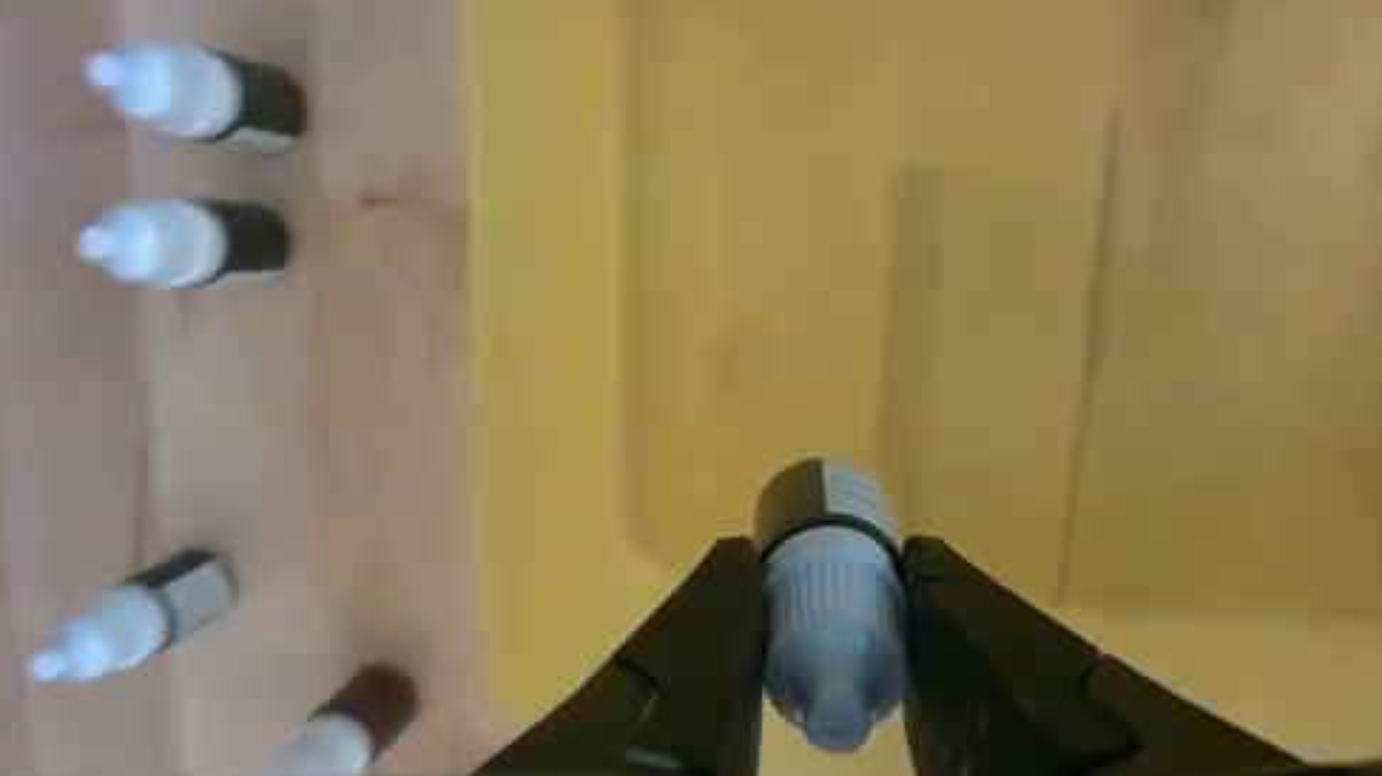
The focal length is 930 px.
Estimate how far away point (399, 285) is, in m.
0.215
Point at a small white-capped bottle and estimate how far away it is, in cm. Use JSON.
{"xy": [203, 95], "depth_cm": 17.9}
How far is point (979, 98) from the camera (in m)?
0.195
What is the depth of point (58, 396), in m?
0.230
